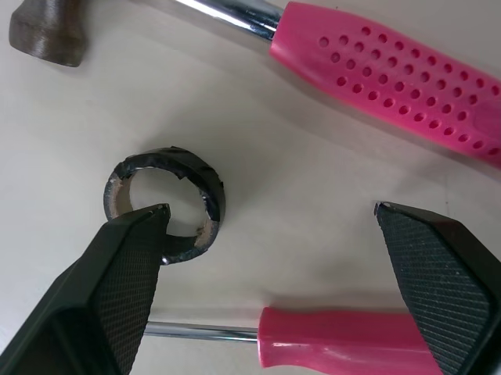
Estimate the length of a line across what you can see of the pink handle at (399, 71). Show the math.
Real span: about 2.2 cm
Opposite edges: (379, 117), (414, 41)
Span in pixels = sqrt((414 - 379)^2 + (117 - 41)^2) = 84 px
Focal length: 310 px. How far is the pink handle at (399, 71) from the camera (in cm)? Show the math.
Depth = focal length * real span / span in pixels = 310 * 2.2 / 84 = 8.1 cm
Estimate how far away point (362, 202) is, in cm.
10.7
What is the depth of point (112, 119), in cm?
11.0
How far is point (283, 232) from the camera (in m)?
0.116
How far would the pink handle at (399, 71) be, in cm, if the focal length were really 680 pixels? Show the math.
Depth = focal length * real span / span in pixels = 680 * 2.2 / 84 = 17.8 cm
